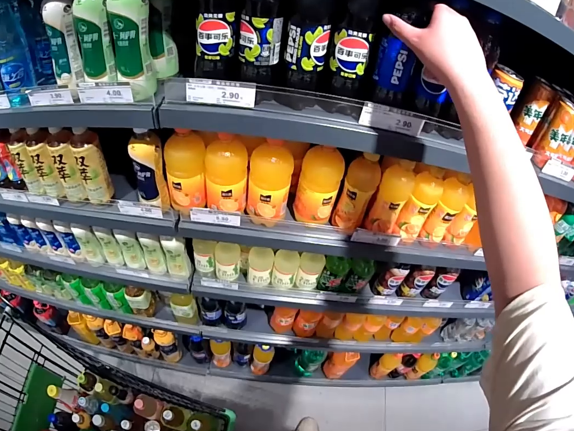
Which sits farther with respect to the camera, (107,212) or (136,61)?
(107,212)

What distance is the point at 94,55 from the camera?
41.0 centimetres

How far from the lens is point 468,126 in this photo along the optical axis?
320 mm

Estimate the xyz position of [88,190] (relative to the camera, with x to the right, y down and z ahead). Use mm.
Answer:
(-409, -55, 609)

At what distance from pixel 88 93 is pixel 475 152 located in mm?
545

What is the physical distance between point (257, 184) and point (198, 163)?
11.8 centimetres

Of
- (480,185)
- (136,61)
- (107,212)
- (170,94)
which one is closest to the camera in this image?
(480,185)

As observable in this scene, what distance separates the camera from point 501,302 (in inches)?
13.06

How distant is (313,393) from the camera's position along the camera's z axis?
1.509 metres

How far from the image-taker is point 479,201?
1.120 ft

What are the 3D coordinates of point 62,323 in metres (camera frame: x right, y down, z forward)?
(-1.051, 0.503, 1.260)

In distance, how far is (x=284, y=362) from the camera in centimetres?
145.3

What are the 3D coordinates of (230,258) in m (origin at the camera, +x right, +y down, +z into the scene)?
(-0.139, 0.107, 0.821)

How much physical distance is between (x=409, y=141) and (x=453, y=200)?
0.688ft

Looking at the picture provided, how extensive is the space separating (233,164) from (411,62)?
1.157ft

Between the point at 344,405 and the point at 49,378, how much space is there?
132.8 cm

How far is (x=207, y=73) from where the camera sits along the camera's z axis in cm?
45.8

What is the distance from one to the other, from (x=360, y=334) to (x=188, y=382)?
88.4cm

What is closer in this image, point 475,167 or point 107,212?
point 475,167

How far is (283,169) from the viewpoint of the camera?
0.600m

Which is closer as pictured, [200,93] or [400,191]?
[200,93]

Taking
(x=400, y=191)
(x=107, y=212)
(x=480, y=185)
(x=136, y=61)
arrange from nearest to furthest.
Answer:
1. (x=480, y=185)
2. (x=136, y=61)
3. (x=400, y=191)
4. (x=107, y=212)

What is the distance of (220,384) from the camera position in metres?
1.426
